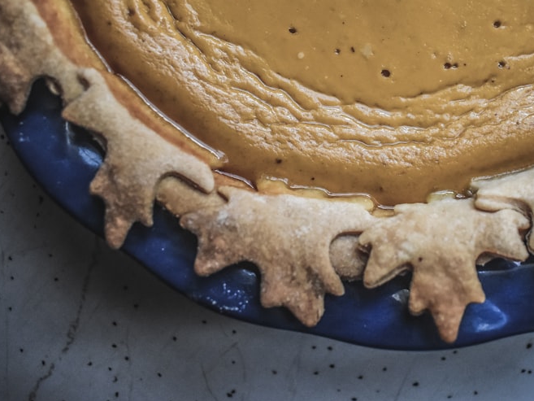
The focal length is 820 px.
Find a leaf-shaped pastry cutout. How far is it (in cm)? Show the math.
Location: (278, 244)
Edges: (180, 221), (328, 255)
Size in pixels = sqrt((328 - 180)^2 + (255 - 221)^2) = 152 px
Physical size: about 4.6 cm
Distance = focal length * physical size / size in pixels = 820 * 4.6 / 152 = 24.8 cm
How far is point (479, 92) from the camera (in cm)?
27.8
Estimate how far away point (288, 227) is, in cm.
25.0
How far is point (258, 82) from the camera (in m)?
0.273
